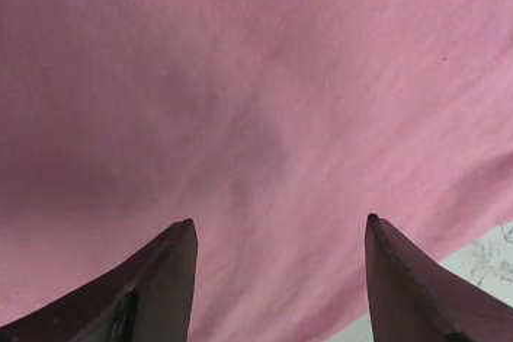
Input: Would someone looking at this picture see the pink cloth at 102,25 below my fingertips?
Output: no
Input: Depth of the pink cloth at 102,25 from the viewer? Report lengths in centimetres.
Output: 12.9
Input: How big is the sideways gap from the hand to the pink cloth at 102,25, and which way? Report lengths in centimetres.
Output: left: 3.9
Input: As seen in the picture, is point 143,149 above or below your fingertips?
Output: above
